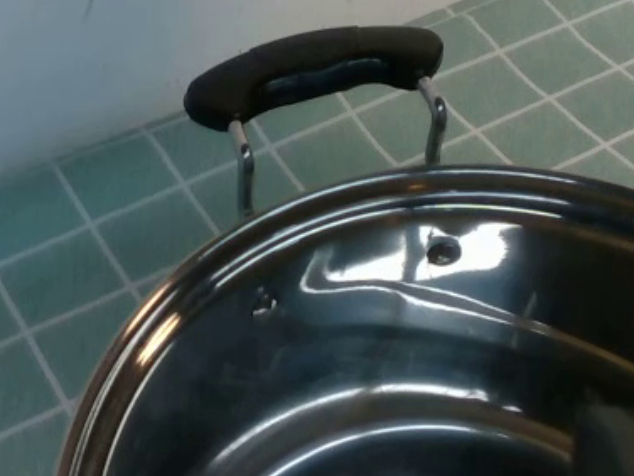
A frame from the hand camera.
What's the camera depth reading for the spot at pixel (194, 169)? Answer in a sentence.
From the lens, the spot at pixel (194, 169) is about 0.535 m away.
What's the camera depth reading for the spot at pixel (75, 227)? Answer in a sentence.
From the lens, the spot at pixel (75, 227) is about 0.502 m away.
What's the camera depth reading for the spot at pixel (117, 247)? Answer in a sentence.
From the lens, the spot at pixel (117, 247) is about 0.494 m away.
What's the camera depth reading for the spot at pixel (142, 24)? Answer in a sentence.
From the lens, the spot at pixel (142, 24) is about 0.499 m away.
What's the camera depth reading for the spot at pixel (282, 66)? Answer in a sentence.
From the lens, the spot at pixel (282, 66) is about 0.335 m away.
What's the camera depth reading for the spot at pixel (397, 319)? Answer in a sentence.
From the lens, the spot at pixel (397, 319) is about 0.345 m away.
